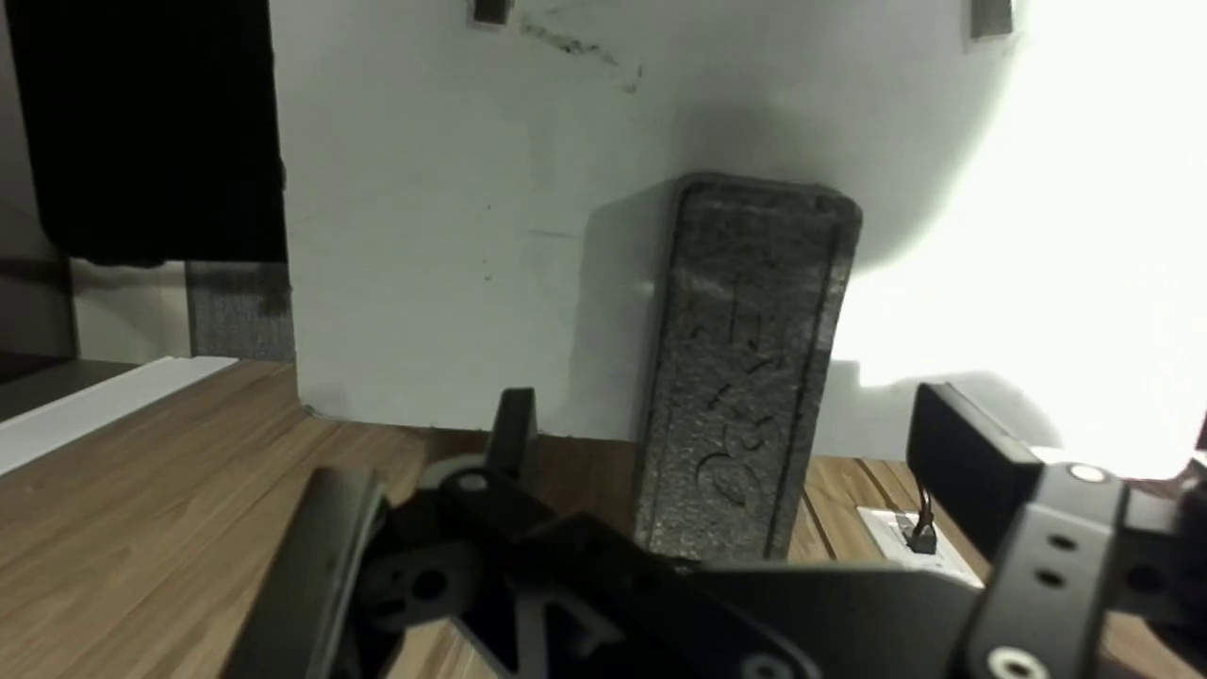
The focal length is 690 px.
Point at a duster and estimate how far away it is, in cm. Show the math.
Location: (750, 367)
Opposite edges: (652, 355), (823, 384)
Span in pixels = sqrt((823 - 652)^2 + (384 - 355)^2) = 173 px
Real span: about 5.3 cm
Depth = focal length * real span / span in pixels = 690 * 5.3 / 173 = 21.1 cm
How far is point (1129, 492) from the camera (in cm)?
11.4
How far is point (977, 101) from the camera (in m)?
0.208
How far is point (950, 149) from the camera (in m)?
0.211
